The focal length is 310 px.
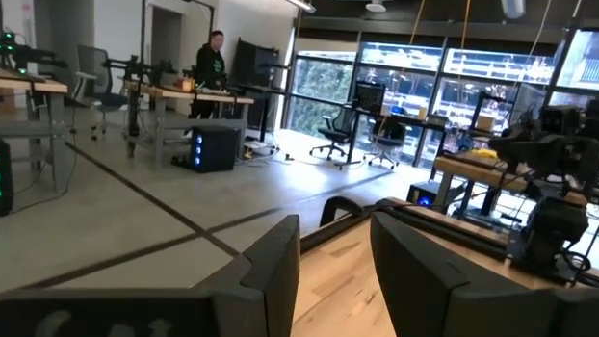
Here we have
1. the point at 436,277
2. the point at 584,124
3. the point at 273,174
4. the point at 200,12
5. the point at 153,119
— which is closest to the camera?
the point at 436,277

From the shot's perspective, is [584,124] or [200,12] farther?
[200,12]

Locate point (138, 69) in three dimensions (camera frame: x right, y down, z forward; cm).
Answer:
(-167.9, -102.8, 327.2)

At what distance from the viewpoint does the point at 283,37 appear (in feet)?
18.17

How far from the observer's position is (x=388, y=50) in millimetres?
5022

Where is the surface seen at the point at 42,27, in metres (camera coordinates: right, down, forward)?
(-3.271, -1.798, 4.027)

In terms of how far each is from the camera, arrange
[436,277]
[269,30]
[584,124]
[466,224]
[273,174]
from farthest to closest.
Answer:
[269,30] → [273,174] → [466,224] → [584,124] → [436,277]

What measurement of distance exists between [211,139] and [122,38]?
85.94 inches

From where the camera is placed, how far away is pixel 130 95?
3.32m

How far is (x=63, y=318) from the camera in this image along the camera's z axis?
0.118 feet

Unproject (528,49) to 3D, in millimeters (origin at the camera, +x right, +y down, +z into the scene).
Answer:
(3117, -1622, 4170)

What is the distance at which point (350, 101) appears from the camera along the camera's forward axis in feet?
16.78

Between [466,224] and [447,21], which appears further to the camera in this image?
[447,21]

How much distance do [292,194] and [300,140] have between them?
98.05 inches

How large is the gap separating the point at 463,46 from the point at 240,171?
12.170 feet

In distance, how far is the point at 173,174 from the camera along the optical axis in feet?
10.66

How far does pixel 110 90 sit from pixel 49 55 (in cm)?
150.0

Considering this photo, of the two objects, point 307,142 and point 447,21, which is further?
point 307,142

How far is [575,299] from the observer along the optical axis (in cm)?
3.3

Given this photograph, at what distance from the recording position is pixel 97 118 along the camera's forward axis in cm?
433.7

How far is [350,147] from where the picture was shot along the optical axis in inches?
195.68

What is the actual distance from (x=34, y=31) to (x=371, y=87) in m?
4.32

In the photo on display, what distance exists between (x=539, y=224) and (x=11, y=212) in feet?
9.19
